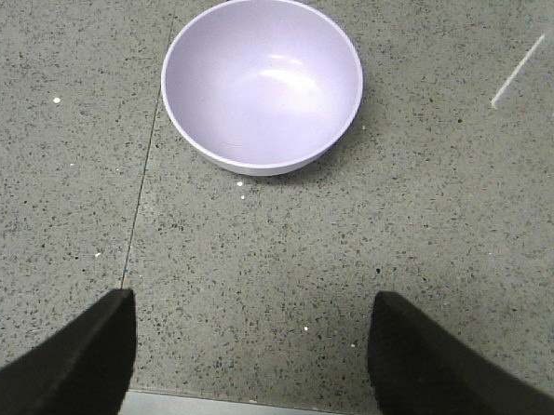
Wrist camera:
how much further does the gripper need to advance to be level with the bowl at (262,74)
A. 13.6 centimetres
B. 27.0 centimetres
B
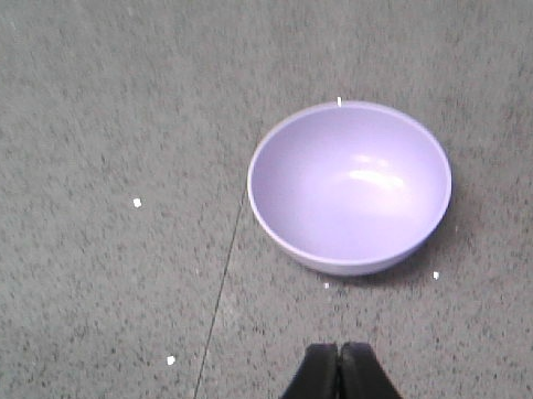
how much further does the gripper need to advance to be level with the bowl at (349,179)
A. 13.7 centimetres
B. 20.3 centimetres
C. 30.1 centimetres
C
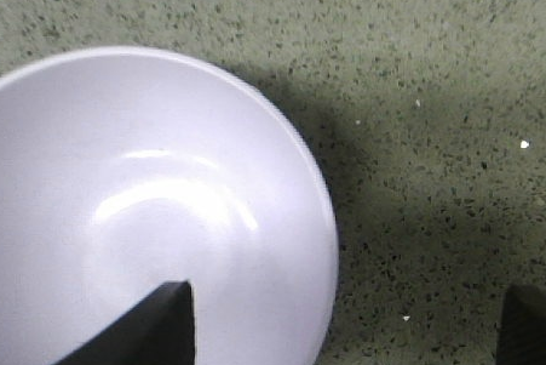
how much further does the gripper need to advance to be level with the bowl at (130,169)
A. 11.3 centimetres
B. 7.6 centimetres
A
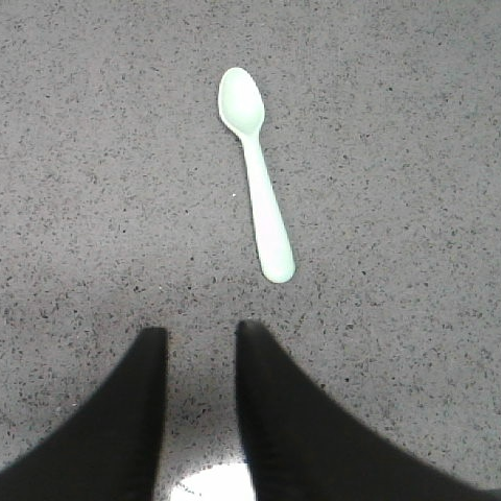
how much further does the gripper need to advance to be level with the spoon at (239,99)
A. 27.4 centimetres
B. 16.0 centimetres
A
